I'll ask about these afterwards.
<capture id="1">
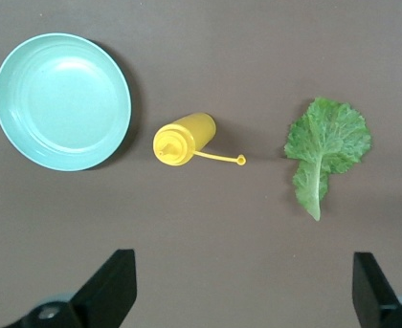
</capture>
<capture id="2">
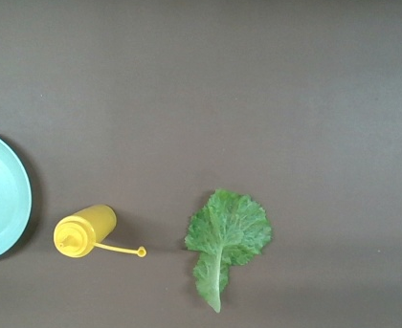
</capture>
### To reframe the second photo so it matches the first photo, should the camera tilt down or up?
down

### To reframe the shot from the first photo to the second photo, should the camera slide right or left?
right

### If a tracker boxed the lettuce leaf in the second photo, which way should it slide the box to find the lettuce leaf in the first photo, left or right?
right

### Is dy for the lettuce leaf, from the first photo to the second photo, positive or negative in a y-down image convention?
positive

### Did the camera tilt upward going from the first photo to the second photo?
yes

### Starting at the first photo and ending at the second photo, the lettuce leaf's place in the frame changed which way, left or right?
left

